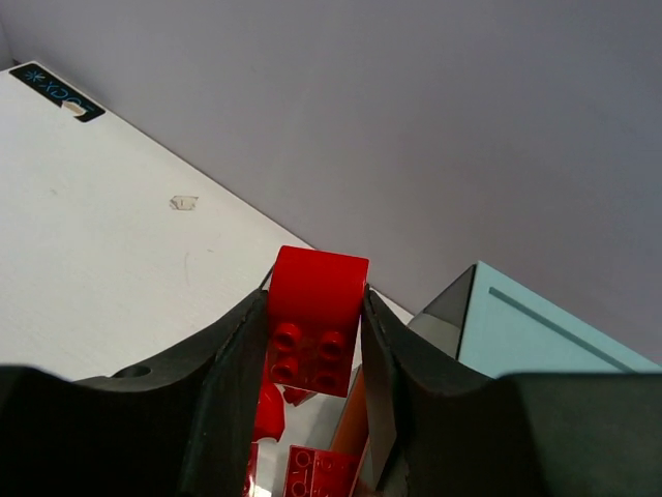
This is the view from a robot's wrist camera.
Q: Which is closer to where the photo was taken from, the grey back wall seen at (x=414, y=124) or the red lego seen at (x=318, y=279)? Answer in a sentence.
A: The nearer to the camera, of the grey back wall seen at (x=414, y=124) and the red lego seen at (x=318, y=279), is the red lego.
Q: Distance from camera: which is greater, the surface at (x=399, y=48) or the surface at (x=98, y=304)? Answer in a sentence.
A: Of the surface at (x=399, y=48) and the surface at (x=98, y=304), the one sitting further away is the surface at (x=98, y=304).
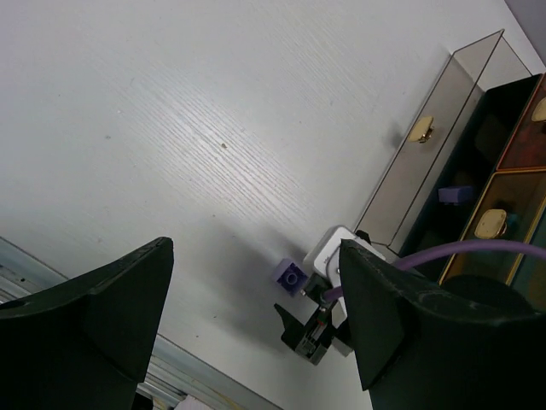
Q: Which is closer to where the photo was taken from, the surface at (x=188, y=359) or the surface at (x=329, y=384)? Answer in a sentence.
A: The nearer to the camera, of the surface at (x=188, y=359) and the surface at (x=329, y=384), is the surface at (x=188, y=359).
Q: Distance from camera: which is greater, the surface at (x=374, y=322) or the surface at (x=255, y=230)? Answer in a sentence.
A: Of the surface at (x=374, y=322) and the surface at (x=255, y=230), the one sitting further away is the surface at (x=255, y=230).
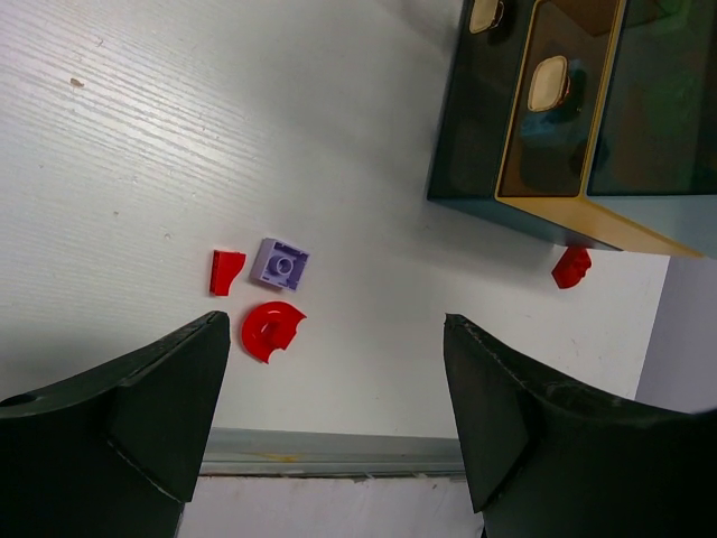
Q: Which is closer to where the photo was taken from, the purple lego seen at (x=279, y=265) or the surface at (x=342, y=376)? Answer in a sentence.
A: The nearer to the camera, of the purple lego seen at (x=279, y=265) and the surface at (x=342, y=376), is the purple lego seen at (x=279, y=265).
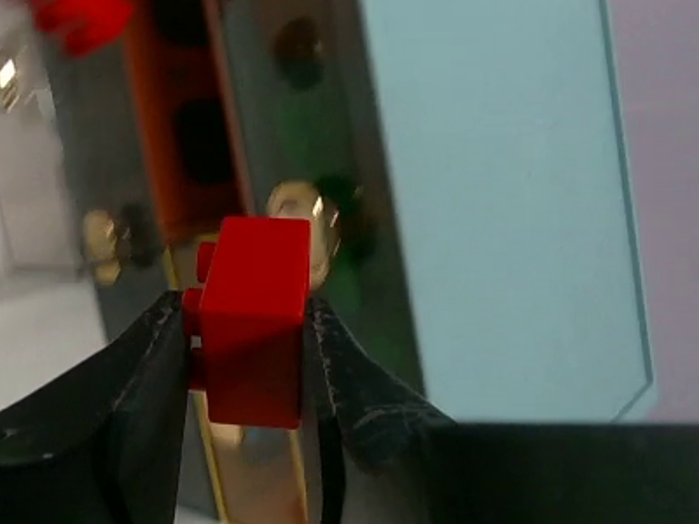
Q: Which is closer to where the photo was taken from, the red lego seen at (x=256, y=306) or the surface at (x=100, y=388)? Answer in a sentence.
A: The nearer to the camera, of the red lego seen at (x=256, y=306) and the surface at (x=100, y=388), is the surface at (x=100, y=388).
